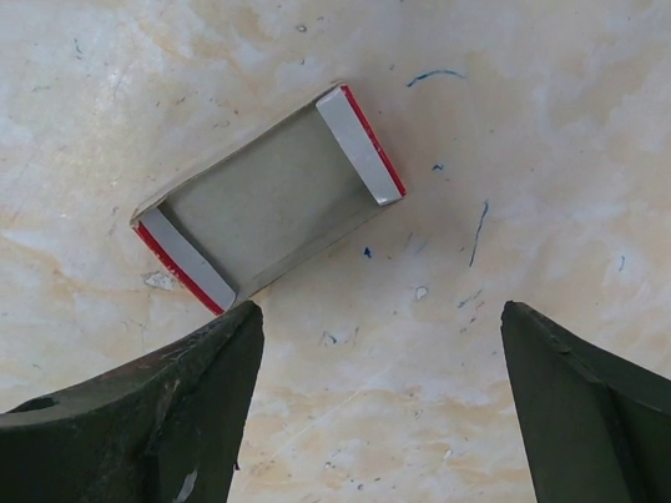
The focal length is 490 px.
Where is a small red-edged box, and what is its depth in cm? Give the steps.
Position in the image: (261, 209)
Edge pixels: (167, 267), (375, 133)
Size in the image = sqrt((375 - 167)^2 + (267 - 133)^2) = 247 px
Actual size ≈ 7.1 cm
Depth = focal length * actual size / size in the image = 490 * 7.1 / 247 = 14.1 cm
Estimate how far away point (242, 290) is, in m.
0.154
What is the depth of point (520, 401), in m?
0.130
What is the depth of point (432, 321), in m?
0.179
